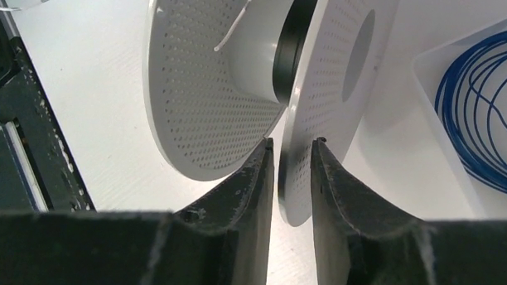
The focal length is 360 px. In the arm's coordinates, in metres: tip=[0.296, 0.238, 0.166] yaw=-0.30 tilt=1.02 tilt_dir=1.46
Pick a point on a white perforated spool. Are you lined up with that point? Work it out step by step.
White perforated spool: pixel (210, 121)
Going straight down, the gripper lands at: (347, 142)
Error right in the image ≈ -0.048 m
Error up in the image ≈ 0.011 m
Image right, in the arm's axes = (cos(yaw), sin(yaw)) = (cos(-0.30), sin(-0.30)) = (0.955, -0.296)
Image up, in the arm's axes = (-sin(yaw), cos(yaw)) = (0.296, 0.955)
Move = error right · image right + error up · image up = -0.048 · (0.955, -0.296) + 0.011 · (0.296, 0.955) = (-0.043, 0.025) m
New position = tip + move = (0.296, 0.238) + (-0.043, 0.025) = (0.253, 0.263) m
Distance to move = √((-0.043)² + 0.025²) = 0.050 m
Lined up (within 0.02 m)? 0.050 ≥ 0.02, so no
